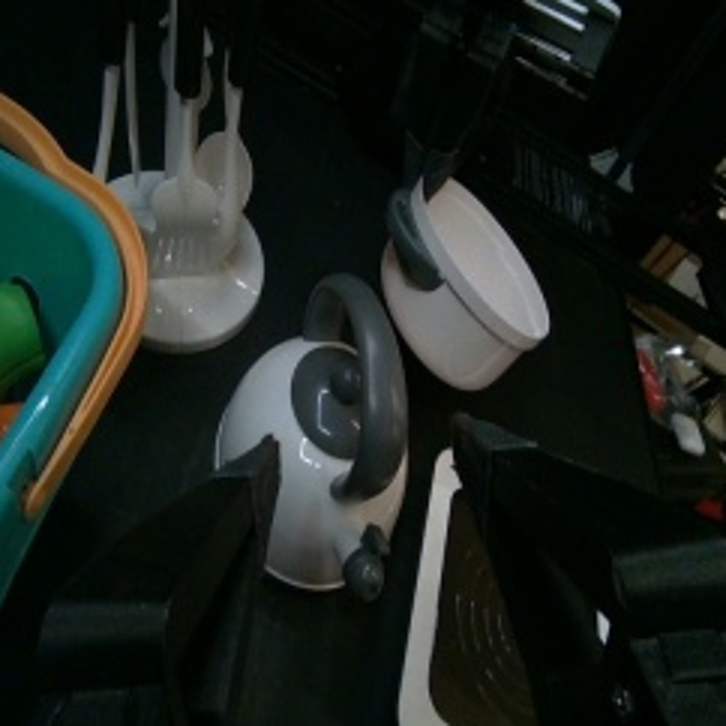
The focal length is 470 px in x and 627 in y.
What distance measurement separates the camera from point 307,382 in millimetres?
257

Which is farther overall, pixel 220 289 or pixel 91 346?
pixel 220 289

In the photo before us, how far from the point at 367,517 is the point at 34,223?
18.6cm

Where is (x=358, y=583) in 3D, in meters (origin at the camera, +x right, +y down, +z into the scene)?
(-0.002, 0.080, 0.227)

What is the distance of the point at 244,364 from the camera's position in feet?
1.095

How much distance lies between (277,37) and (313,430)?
16.57 inches

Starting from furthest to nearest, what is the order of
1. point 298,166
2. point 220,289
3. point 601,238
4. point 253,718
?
point 601,238, point 298,166, point 220,289, point 253,718

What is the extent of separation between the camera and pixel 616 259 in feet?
1.804

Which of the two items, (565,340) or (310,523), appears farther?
(565,340)

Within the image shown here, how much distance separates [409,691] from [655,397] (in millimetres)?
568

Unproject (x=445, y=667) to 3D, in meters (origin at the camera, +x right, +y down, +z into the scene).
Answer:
(0.045, 0.125, 0.253)

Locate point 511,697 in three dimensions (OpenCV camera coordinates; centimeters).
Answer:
(8.2, 14.0, 25.8)

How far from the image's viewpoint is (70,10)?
17.32 inches

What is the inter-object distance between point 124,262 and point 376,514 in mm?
152

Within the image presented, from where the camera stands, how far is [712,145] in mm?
557

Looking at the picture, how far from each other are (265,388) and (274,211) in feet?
0.619

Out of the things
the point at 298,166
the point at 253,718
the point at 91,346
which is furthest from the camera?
the point at 298,166

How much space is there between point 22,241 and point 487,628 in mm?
281

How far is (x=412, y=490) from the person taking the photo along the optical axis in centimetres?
33.2

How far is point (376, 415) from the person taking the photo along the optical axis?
21.0 centimetres

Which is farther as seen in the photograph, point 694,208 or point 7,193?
point 694,208

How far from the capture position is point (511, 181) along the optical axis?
55.2cm

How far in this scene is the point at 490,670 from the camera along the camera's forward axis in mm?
260
